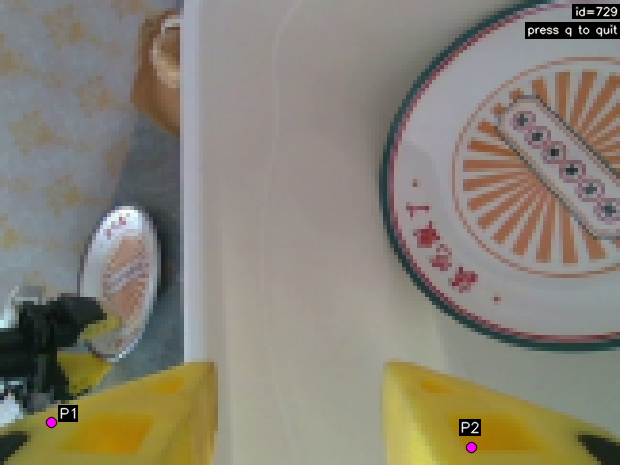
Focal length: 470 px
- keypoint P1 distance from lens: 6.7 cm
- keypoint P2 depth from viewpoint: 7.4 cm
